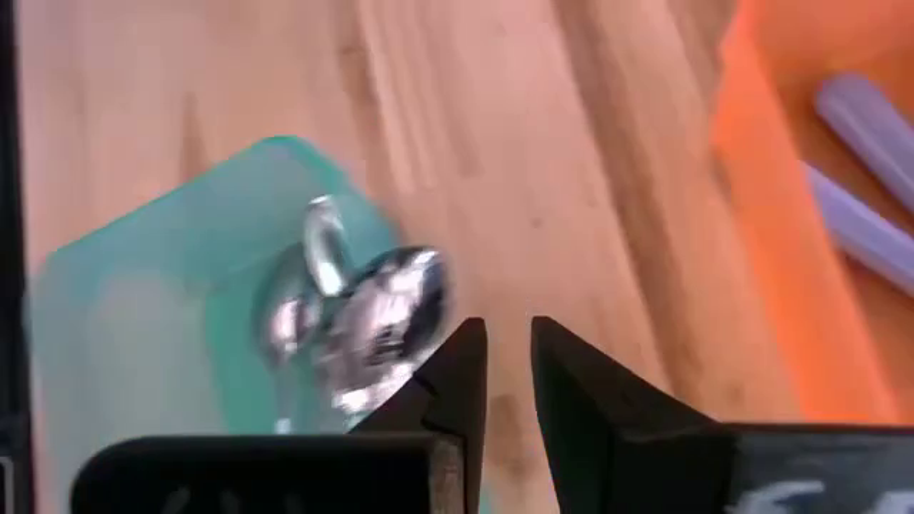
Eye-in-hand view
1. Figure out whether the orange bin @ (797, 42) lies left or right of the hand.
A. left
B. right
B
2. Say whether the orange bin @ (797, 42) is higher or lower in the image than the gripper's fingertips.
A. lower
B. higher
B
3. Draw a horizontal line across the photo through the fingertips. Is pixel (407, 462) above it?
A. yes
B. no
B
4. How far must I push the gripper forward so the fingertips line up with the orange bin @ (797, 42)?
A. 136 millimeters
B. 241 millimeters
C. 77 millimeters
C
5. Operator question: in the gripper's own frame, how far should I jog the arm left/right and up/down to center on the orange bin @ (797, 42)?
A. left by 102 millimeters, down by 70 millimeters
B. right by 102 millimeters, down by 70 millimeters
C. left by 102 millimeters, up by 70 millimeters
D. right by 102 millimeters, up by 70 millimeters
D
